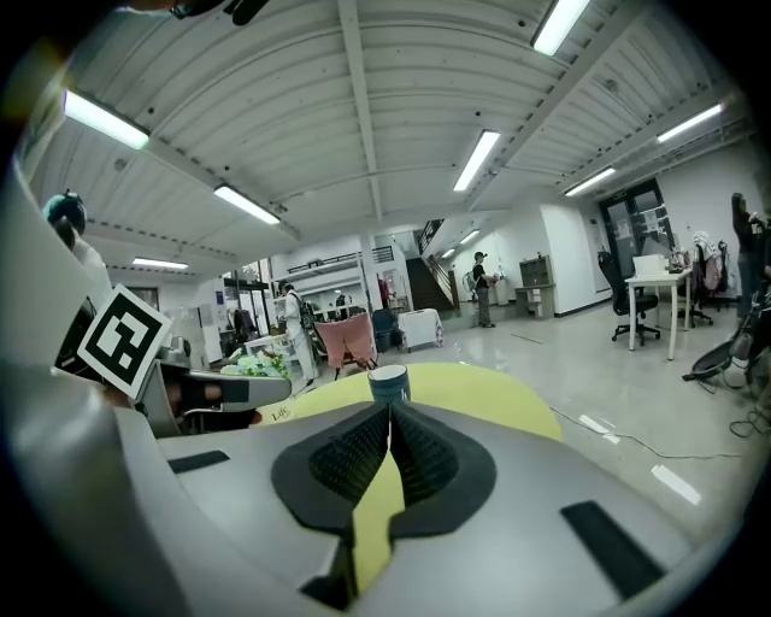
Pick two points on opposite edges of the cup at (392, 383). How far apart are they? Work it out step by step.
Physical size ≈ 7.4 cm
Edge pixels: (369, 385), (408, 382)
Apparent size = sqrt((408 - 369)^2 + (385 - 382)^2) = 39 px
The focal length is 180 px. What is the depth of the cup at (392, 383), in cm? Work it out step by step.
Distance = focal length * physical size / apparent size = 180 * 7.4 / 39 = 34.2 cm
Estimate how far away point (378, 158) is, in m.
2.26
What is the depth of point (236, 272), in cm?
576.5
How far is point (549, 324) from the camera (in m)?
2.95
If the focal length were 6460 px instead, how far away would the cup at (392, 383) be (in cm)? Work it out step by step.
Distance = focal length * physical size / apparent size = 6460 * 7.4 / 39 = 1225.7 cm
